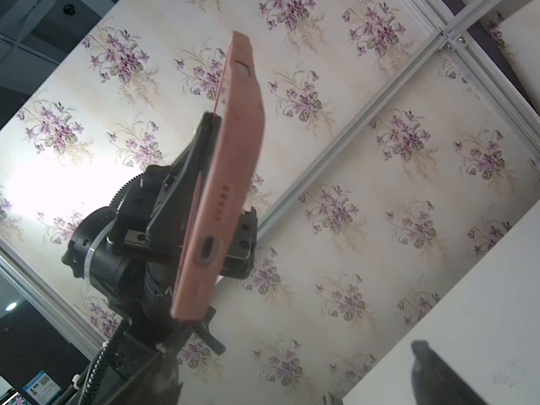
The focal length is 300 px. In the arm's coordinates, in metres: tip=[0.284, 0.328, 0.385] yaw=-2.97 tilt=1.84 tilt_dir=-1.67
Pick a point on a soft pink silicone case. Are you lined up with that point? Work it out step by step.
Soft pink silicone case: pixel (196, 273)
Going straight down, the gripper lands at: (291, 362)
Offset right in the image ≈ 0.000 m
Offset up in the image ≈ -0.004 m
Image right, in the arm's axes = (cos(yaw), sin(yaw)) = (cos(-2.97), sin(-2.97)) = (-0.985, -0.171)
Image up, in the arm's axes = (-sin(yaw), cos(yaw)) = (0.171, -0.985)
Move = offset right * image right + offset up * image up = 0.000 * (-0.985, -0.171) + (-0.004) * (0.171, -0.985) = (-0.001, 0.004) m
New position = tip + move = (0.284, 0.328) + (-0.001, 0.004) = (0.283, 0.332) m
Distance to move = sqrt((-0.001)^2 + 0.004^2) = 0.004 m
Lined up (within 0.02 m)? 0.004 < 0.02, so yes
